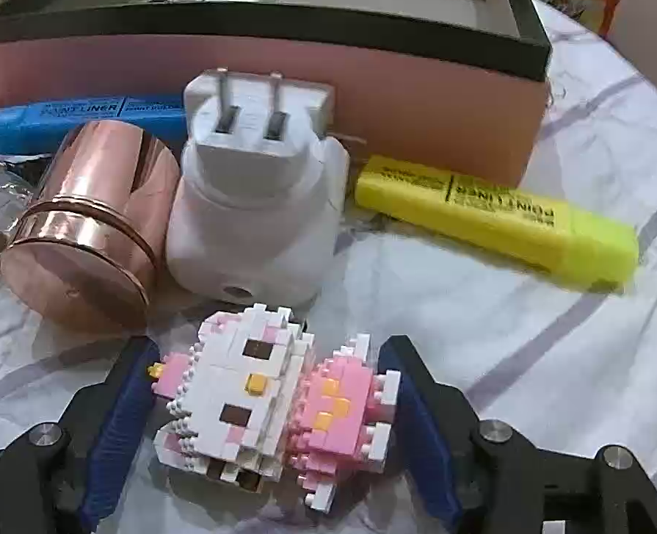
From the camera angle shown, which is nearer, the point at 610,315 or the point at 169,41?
the point at 610,315

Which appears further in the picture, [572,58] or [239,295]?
[572,58]

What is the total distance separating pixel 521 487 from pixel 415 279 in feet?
0.258

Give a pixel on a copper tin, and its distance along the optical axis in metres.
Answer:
(98, 214), 0.105 metres

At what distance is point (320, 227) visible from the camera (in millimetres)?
123

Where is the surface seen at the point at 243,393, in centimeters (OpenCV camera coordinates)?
(-1.7, 2.7, 9.1)

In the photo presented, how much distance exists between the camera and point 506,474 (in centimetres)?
6.9

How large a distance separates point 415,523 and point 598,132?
19.2cm

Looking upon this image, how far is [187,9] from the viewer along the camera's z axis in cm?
13.9

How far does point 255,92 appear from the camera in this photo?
13.8 cm

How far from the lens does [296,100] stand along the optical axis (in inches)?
5.35

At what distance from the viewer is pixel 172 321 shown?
0.407 ft

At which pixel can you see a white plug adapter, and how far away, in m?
(253,214), 0.109 m

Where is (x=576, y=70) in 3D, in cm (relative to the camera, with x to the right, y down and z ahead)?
(15.5, -11.3, 22.6)

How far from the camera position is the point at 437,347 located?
0.399 ft

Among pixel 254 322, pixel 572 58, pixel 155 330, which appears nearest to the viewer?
pixel 254 322

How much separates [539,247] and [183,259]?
10.7cm

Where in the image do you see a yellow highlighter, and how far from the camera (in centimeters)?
(495, 218), 13.7 centimeters

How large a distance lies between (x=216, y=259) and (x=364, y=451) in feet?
0.198

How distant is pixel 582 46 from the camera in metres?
0.249
